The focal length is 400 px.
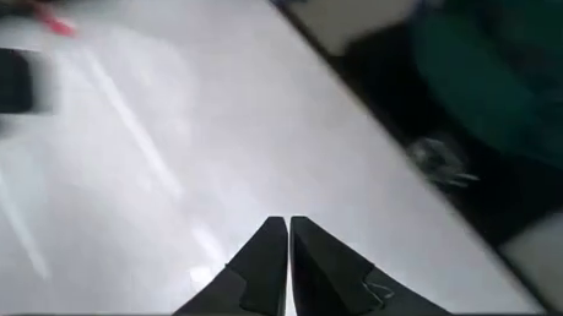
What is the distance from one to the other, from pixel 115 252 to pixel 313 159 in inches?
9.57

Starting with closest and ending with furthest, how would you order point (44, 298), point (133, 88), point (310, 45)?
point (44, 298) → point (133, 88) → point (310, 45)

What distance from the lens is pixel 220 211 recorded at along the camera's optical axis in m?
0.42

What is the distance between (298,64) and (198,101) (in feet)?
0.49

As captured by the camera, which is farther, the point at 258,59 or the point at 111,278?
the point at 258,59

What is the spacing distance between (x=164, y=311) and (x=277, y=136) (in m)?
0.23

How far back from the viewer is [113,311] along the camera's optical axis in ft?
1.17

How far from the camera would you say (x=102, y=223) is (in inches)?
15.20

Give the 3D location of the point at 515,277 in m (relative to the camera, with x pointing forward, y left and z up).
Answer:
(0.484, -0.275, -0.141)

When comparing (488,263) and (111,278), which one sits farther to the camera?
(488,263)

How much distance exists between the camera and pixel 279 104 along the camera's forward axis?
1.651ft

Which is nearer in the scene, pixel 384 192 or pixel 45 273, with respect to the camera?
pixel 45 273

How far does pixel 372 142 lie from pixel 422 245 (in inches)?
5.42

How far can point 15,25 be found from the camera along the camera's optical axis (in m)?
0.46

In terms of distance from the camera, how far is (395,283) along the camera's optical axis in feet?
0.23

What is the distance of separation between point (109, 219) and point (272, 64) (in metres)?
0.28

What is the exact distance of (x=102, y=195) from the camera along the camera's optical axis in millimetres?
398

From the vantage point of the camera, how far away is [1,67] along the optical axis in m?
0.16

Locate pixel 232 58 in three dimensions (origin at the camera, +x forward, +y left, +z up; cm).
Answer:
(51.6, 6.5, 13.0)

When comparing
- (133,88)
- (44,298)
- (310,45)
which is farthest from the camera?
(310,45)

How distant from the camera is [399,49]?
23.24 inches

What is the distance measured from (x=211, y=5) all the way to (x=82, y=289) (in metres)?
0.40

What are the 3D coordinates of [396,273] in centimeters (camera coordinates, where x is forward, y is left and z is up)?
(44.5, -12.6, -12.8)
